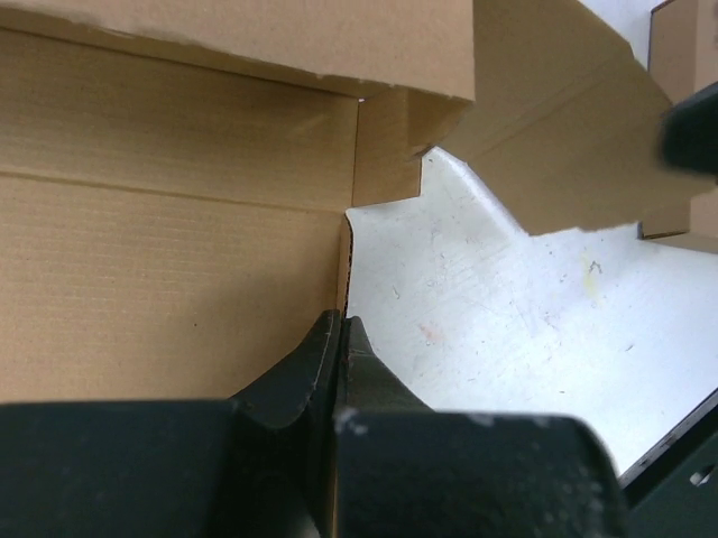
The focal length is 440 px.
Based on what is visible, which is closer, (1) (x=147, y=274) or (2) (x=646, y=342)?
(1) (x=147, y=274)

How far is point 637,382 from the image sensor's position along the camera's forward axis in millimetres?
237

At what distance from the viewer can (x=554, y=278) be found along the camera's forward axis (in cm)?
22.2

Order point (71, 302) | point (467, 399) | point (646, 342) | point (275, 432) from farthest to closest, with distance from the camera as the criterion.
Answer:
point (646, 342), point (467, 399), point (71, 302), point (275, 432)

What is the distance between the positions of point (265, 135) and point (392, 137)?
0.151 feet

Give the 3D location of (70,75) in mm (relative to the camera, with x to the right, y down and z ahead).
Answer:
(-90, -62, 137)

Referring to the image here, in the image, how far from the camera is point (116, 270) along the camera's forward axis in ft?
0.464

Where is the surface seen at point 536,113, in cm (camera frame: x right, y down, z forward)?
(6.4, -5.7, 15.5)

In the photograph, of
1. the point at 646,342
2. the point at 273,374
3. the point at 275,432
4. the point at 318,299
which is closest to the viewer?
the point at 275,432

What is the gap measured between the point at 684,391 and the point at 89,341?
29.7 centimetres

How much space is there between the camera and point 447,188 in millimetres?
204

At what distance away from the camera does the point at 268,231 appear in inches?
6.26

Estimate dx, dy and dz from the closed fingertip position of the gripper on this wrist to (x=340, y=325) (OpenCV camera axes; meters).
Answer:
(0.000, -0.002, -0.020)

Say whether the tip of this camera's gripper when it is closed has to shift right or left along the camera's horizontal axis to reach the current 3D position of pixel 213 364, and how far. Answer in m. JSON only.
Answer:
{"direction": "left", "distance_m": 0.044}

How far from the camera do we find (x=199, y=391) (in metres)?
0.151

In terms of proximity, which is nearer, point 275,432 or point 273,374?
point 275,432

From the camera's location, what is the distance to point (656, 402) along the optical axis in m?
0.241

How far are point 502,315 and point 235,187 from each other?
0.136 metres

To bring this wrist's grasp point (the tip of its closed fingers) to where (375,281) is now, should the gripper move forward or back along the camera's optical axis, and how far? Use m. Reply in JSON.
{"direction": "forward", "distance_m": 0.043}

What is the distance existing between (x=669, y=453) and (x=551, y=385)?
97 mm

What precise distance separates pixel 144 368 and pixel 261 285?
0.155ft

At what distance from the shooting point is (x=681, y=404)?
0.247m

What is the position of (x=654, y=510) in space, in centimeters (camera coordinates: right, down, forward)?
(16.4, 13.0, 23.9)

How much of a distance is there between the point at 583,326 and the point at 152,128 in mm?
216

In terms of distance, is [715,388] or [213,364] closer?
[213,364]

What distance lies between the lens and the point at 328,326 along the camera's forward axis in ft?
0.415

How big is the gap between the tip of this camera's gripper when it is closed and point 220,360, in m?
0.044
